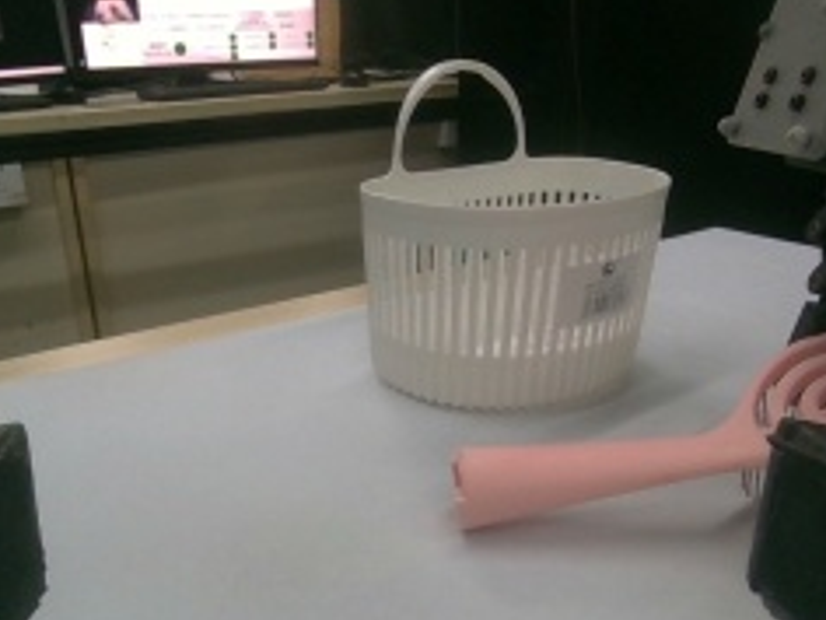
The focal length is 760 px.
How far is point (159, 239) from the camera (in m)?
1.546
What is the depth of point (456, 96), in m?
1.480
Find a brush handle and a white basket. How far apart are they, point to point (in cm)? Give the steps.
Brush handle: pixel (516, 481), depth ≈ 27.1 cm
White basket: pixel (512, 243), depth ≈ 32.7 cm
Gap in the image plane ≈ 9.7 cm
Depth gap = 32.7 − 27.1 = 5.6 cm
Straight-line distance = √(gap in the image plane² + depth gap²) = √(9.7² + 5.6²) = 11.2 cm
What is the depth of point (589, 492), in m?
0.271
